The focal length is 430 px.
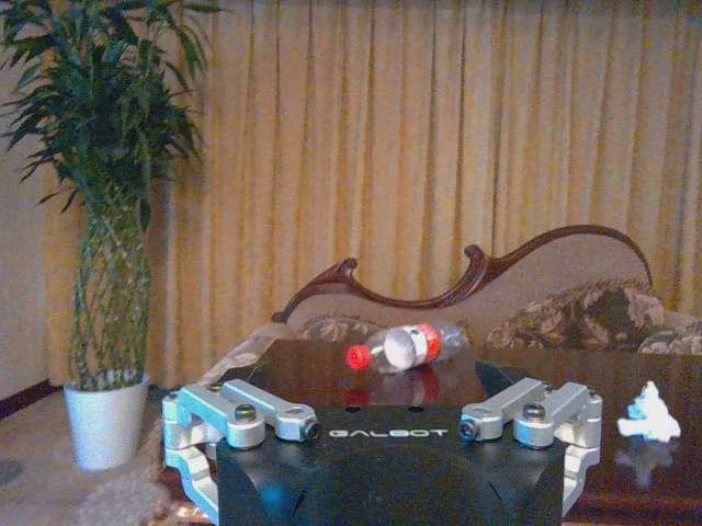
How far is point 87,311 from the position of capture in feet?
6.028

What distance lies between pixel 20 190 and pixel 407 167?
2.102m

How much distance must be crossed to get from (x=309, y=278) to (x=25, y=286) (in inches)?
61.69

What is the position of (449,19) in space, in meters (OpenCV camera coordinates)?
(0.528, -1.382, 2.370)

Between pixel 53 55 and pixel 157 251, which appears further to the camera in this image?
pixel 157 251

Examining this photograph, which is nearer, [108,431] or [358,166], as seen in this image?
[108,431]

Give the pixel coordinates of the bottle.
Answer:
[406, 346]

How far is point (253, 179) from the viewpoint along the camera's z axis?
2465 mm

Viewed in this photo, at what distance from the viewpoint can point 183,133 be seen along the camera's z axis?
1.942 meters

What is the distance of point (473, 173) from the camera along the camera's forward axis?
2.393 m

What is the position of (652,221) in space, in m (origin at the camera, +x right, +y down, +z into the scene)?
(1.702, -0.267, 2.444)

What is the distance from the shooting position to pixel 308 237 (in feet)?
8.185

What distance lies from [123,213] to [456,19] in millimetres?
2000

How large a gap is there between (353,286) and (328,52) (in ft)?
4.514

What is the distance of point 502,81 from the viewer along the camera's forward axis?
7.893ft

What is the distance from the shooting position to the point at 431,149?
7.952 ft

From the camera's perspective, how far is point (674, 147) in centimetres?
242.7
